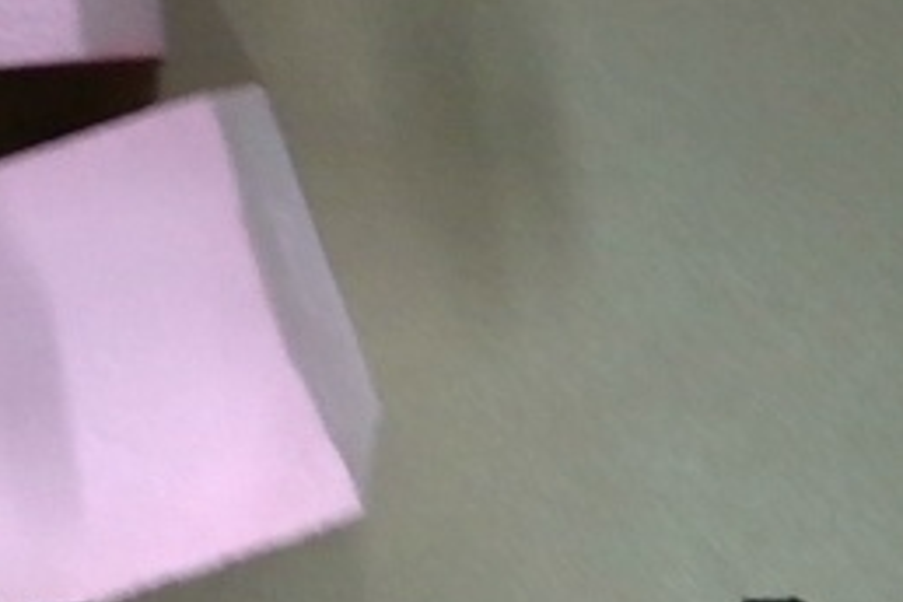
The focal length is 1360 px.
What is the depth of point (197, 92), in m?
0.244
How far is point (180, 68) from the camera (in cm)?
24.3
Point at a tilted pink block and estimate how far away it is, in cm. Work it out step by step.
Position in the image: (99, 397)
Opposite edges: (35, 151), (181, 574)
Size in pixels = √((181 - 35)² + (574 - 151)²) = 447 px
True size ≈ 6.2 cm
Depth = focal length · true size / size in pixels = 1360 · 6.2 / 447 = 18.9 cm
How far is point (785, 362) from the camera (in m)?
0.255
